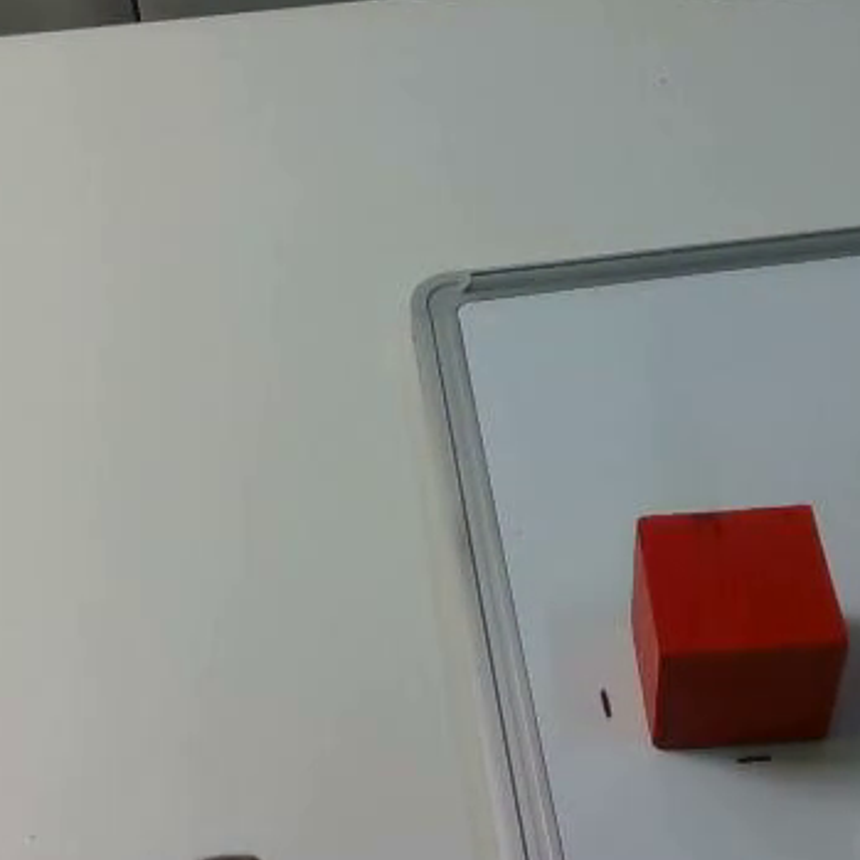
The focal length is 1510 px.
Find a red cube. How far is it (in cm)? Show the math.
Location: (738, 627)
Endpoints: (731, 512), (748, 745)
Span in the image = √((748 - 731)² + (745 - 512)²) = 234 px
Real span ≈ 6.9 cm
Distance = focal length · real span / span in the image = 1510 · 6.9 / 234 = 44.5 cm
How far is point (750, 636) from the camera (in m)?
0.408
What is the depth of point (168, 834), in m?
0.448
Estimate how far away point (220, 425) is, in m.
0.561
